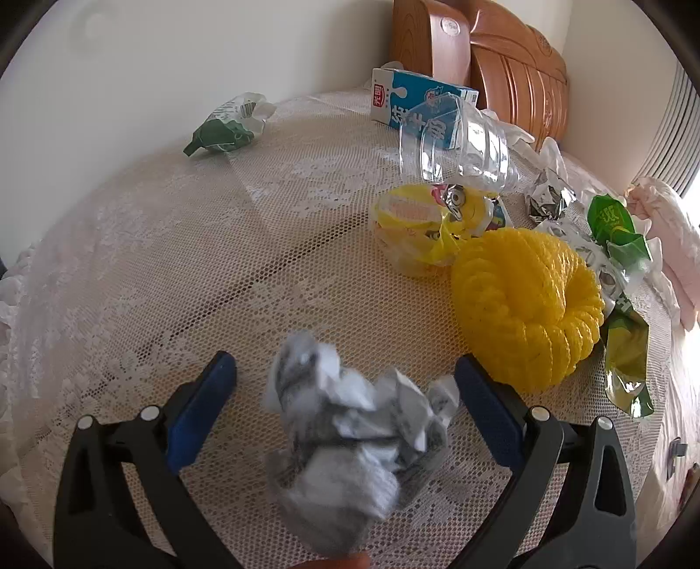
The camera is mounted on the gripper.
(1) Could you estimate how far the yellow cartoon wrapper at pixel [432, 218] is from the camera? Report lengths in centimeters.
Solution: 12.8
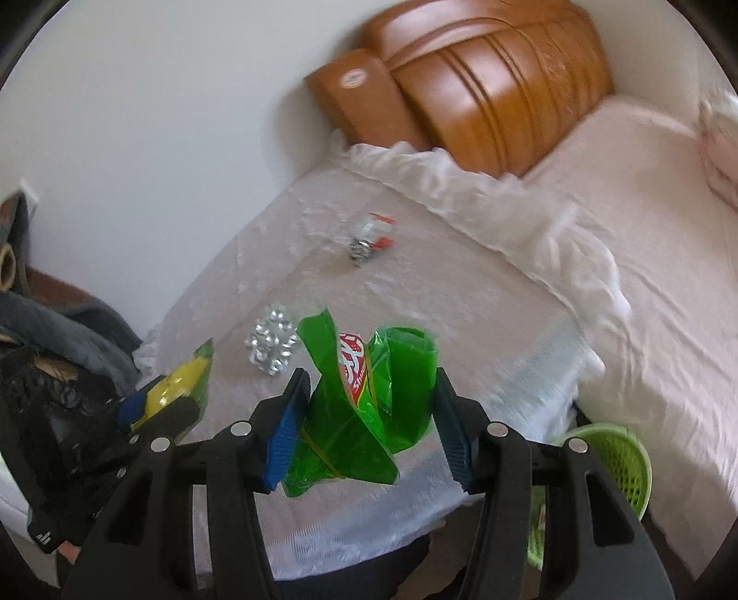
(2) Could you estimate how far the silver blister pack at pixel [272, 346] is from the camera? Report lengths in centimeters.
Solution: 29.5
